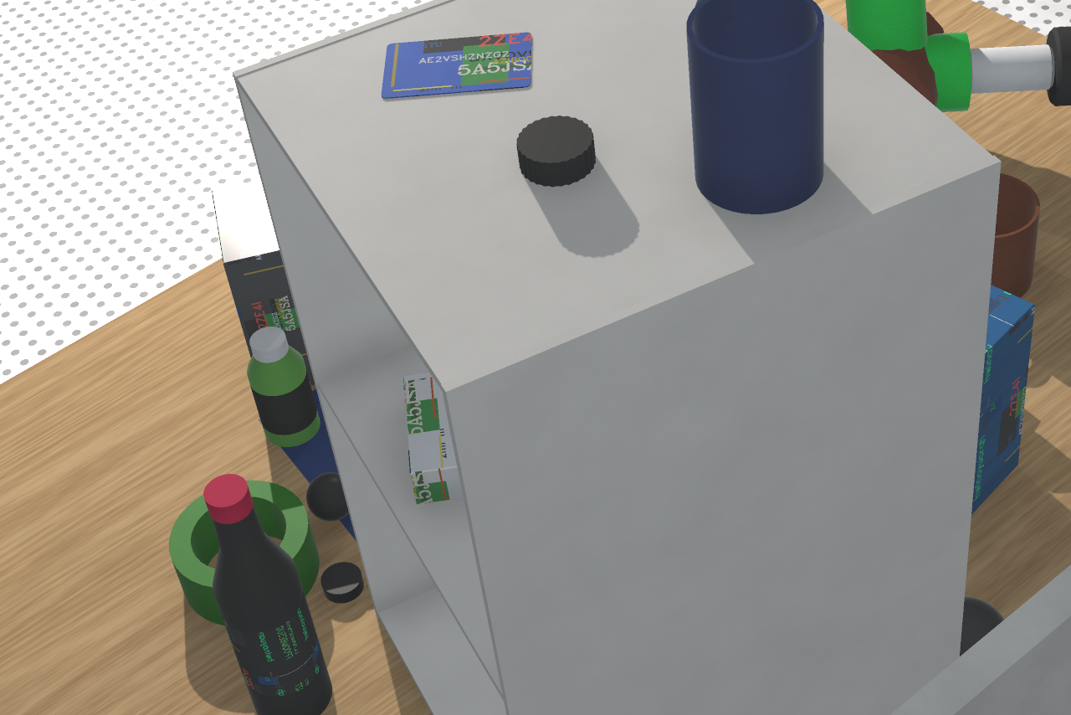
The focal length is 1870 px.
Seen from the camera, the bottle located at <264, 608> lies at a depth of 129.1 cm.
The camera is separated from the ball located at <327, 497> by 150.1 cm.
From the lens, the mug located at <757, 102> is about 91.0 cm away.
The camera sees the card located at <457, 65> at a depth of 108.1 cm.
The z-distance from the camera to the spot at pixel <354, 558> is 149.9 cm.
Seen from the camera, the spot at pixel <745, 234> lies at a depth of 94.8 cm.
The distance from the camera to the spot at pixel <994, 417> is 140.9 cm.
